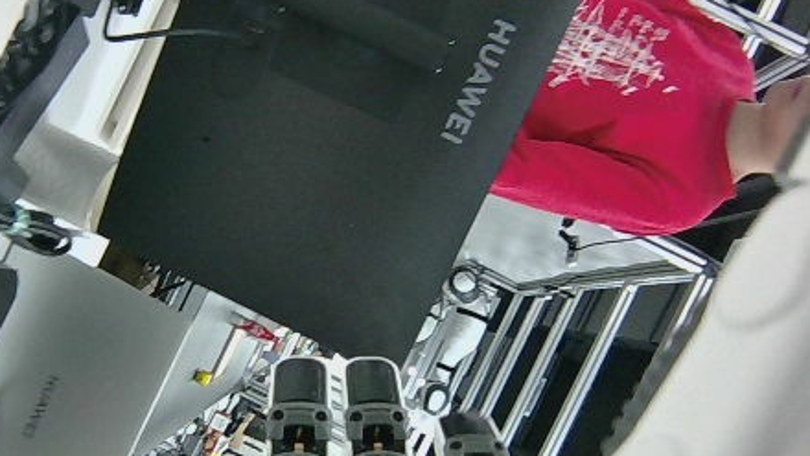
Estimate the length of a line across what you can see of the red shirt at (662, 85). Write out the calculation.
True size ~ 37.6 cm
Opposite edges: (597, 221), (699, 11)
Size in the image = sqrt((699 - 597)**2 + (221 - 11)**2) = 233 px
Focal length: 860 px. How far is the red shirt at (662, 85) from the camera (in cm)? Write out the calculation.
Distance = focal length * true size / size in the image = 860 * 37.6 / 233 = 138.8 cm
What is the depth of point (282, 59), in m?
0.719
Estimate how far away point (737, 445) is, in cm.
7.2
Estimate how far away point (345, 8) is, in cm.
63.4
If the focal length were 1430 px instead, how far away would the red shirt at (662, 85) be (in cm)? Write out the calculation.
Distance = focal length * true size / size in the image = 1430 * 37.6 / 233 = 230.8 cm
